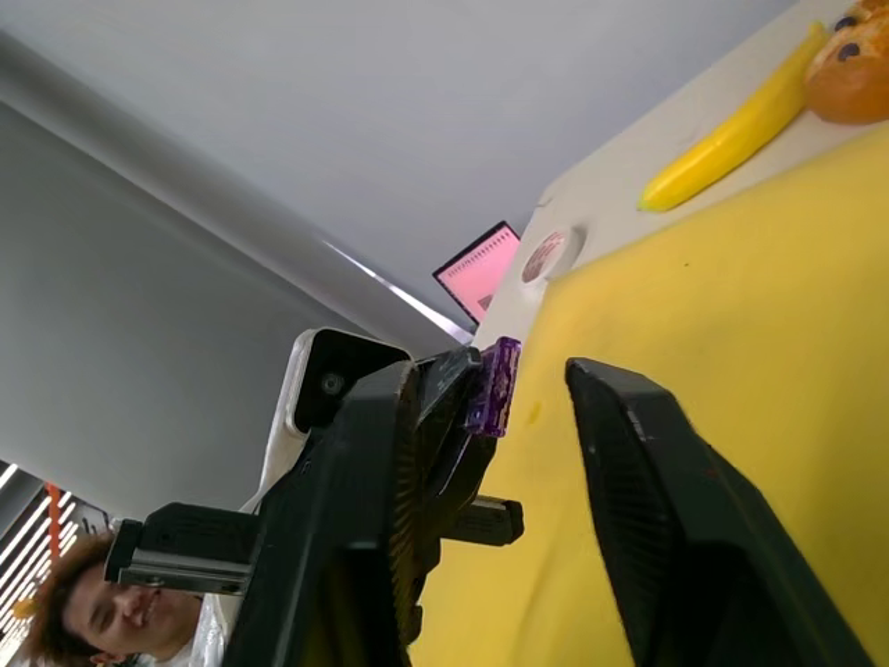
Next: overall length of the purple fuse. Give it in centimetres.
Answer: 2.1 centimetres.
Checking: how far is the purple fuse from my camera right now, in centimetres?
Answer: 11.3 centimetres.
